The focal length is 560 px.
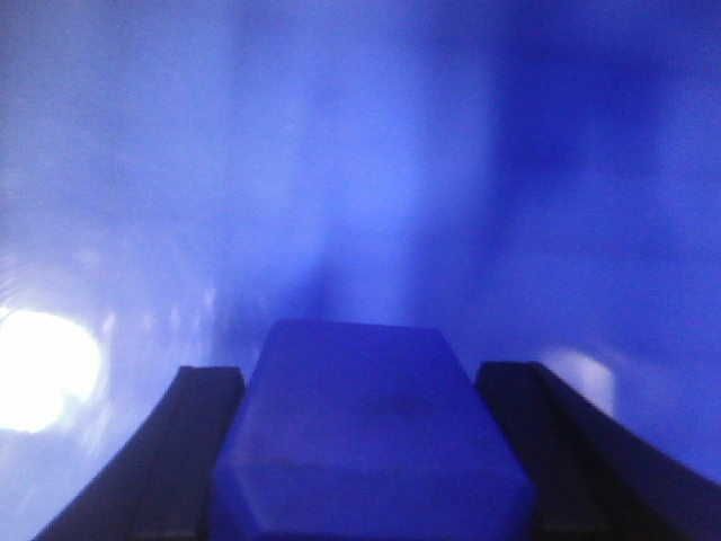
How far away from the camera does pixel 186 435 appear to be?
0.286 ft

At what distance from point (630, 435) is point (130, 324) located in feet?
0.45

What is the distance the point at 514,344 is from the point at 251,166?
0.340 ft

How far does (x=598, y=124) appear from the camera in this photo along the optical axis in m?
0.19

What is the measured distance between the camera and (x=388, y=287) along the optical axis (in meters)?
0.18

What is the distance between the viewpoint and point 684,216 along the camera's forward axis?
193 mm

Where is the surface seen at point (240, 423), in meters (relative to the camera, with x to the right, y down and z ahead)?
(-0.017, 0.025, 0.080)

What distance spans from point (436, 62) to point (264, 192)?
0.07m

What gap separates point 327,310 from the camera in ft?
0.58

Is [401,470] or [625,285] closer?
[401,470]

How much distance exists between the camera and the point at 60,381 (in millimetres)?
164

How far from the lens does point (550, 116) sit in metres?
0.19

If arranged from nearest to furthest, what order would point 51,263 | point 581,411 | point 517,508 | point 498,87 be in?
point 517,508, point 581,411, point 51,263, point 498,87

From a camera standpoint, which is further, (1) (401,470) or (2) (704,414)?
(2) (704,414)

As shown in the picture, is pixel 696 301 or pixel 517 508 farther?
pixel 696 301

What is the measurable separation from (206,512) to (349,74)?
0.456 feet

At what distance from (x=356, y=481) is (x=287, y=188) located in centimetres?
11.7

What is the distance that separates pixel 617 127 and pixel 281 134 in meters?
0.11

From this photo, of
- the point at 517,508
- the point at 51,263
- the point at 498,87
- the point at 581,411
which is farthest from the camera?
the point at 498,87

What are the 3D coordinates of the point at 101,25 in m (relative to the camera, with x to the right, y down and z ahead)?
(-0.076, -0.066, 0.164)

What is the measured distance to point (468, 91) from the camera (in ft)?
0.60

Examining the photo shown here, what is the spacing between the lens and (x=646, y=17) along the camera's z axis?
0.19m

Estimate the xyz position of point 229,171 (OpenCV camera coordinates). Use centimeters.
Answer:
(-4.0, -2.4, 17.1)
